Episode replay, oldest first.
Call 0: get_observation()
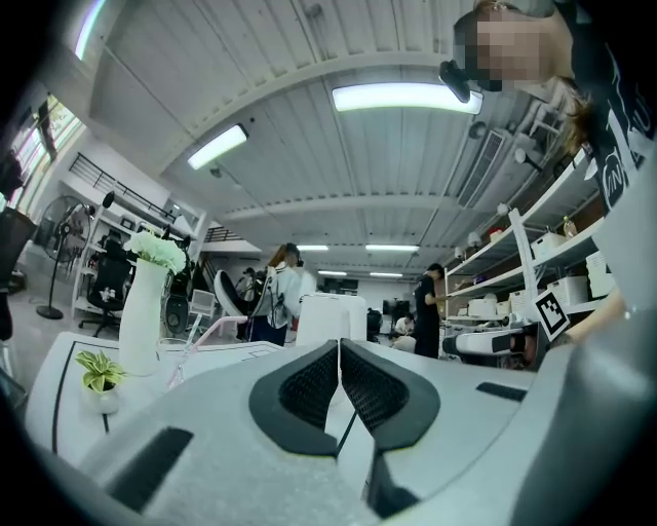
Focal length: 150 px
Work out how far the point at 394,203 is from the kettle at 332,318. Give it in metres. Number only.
2.5

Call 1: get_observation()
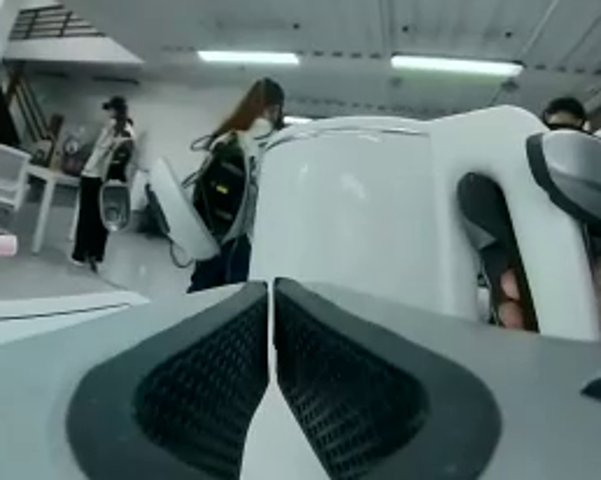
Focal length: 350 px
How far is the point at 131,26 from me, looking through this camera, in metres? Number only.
3.6

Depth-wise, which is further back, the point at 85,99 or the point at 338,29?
point at 85,99

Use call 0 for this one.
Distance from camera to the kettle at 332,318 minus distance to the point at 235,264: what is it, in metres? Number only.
-5.1

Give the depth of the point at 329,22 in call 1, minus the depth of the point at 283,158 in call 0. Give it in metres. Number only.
1.1

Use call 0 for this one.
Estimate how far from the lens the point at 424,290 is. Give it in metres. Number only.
2.0

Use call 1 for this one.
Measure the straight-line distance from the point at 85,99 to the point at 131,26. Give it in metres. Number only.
1.8

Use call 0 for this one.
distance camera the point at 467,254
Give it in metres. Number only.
2.1

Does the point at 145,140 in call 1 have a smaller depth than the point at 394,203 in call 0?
No

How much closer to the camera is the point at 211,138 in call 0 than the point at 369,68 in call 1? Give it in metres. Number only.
2.5

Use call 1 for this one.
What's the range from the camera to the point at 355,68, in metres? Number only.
3.9

